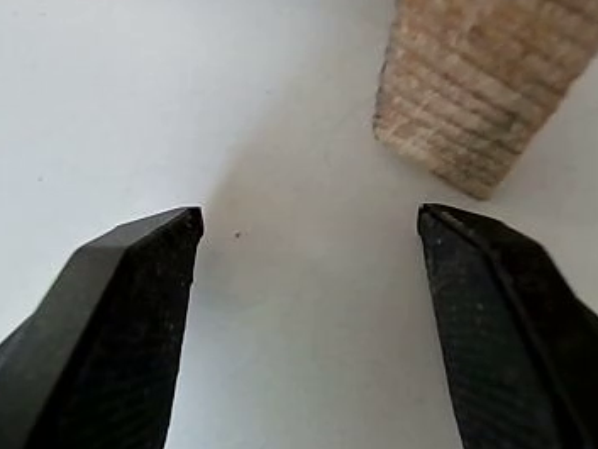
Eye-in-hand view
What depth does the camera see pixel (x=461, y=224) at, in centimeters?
8 cm

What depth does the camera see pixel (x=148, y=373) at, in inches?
3 in

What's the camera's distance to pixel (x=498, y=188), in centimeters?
10 cm

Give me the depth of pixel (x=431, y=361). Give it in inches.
4 in

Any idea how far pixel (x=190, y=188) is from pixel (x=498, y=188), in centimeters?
6 cm

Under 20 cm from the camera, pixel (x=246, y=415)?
Yes

